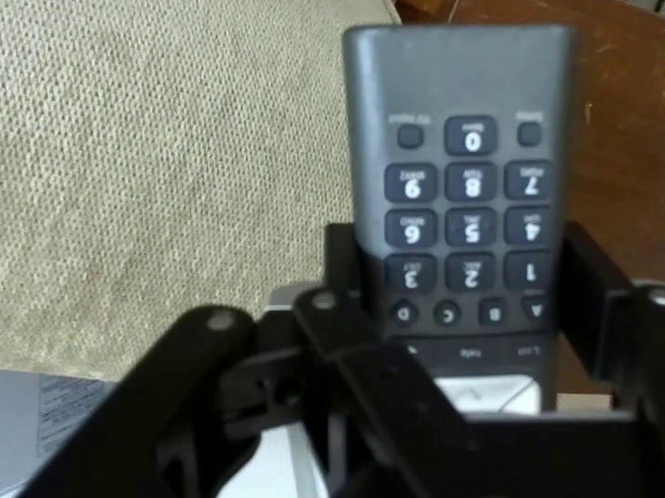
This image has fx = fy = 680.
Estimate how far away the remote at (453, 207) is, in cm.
14.9
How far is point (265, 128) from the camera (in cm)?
35.6
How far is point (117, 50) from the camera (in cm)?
32.2
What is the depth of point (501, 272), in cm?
14.8
